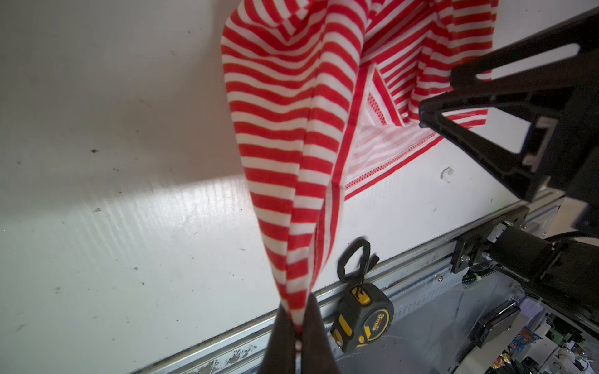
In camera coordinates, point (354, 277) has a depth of twenty-five centimetres.
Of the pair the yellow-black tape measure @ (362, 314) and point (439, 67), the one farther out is the yellow-black tape measure @ (362, 314).
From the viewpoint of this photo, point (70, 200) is twelve centimetres away.
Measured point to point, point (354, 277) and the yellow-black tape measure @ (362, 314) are four centimetres apart.
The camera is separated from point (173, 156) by thirteen centimetres.
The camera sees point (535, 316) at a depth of sixty-nine centimetres.
